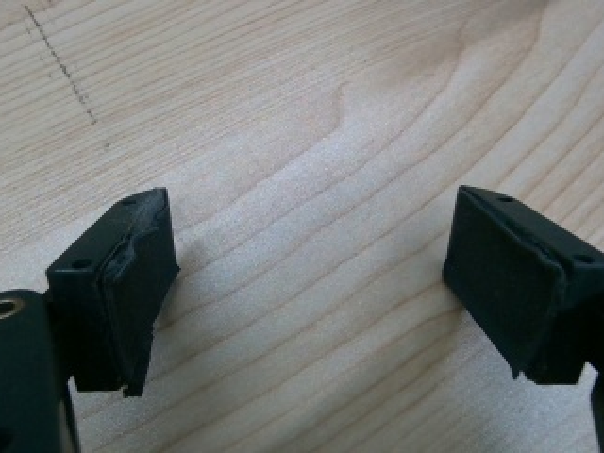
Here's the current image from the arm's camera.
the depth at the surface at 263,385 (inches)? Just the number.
3.7
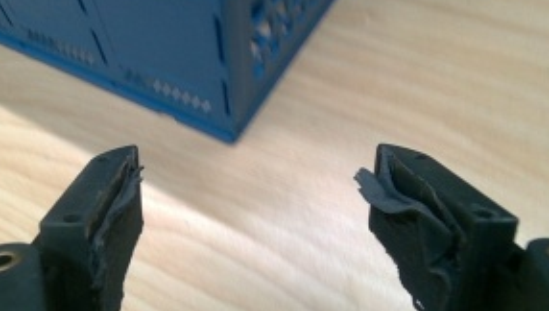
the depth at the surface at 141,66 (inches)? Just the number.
8.4
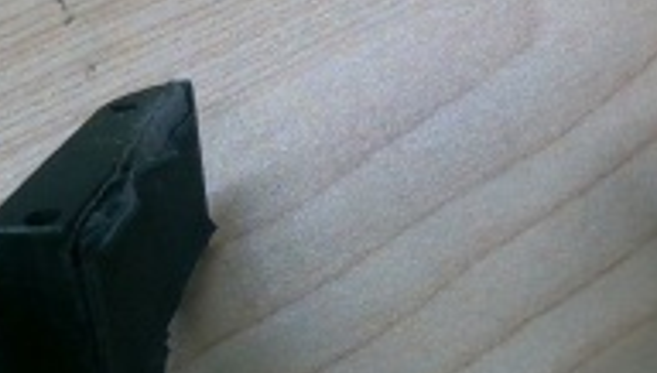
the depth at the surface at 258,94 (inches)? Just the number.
4.6
